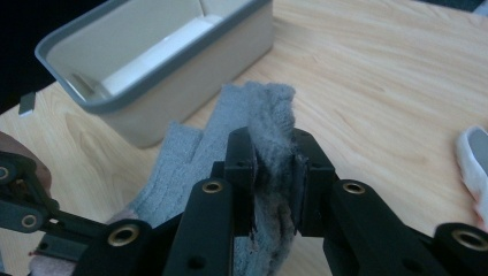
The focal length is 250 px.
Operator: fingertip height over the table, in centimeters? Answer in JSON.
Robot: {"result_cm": 13.1}
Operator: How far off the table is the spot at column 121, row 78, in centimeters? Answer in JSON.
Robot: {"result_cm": 0.0}
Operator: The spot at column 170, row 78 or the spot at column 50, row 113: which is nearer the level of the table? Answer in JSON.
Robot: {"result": "spot at column 50, row 113"}
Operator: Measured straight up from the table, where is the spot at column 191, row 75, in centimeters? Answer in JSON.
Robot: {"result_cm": 5.6}
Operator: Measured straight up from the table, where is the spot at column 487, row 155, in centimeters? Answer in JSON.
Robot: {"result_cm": 2.4}
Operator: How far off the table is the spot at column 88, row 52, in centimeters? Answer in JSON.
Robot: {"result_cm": 4.9}
